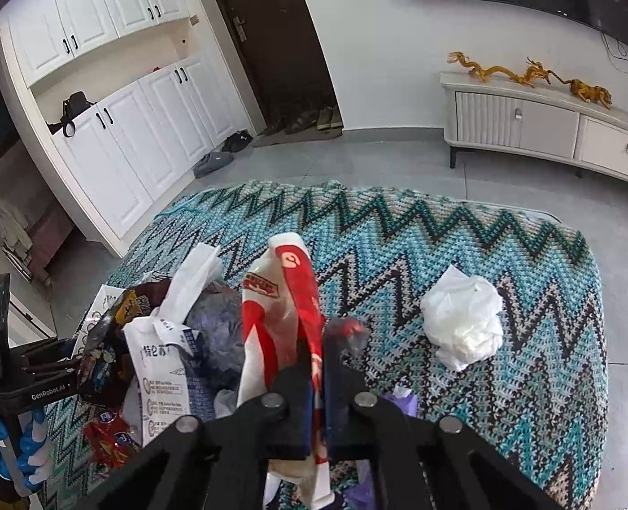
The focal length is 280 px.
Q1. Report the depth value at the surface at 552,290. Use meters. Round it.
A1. 0.15

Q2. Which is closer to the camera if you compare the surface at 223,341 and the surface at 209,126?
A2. surface at 223,341

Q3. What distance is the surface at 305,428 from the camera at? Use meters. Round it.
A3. 0.07

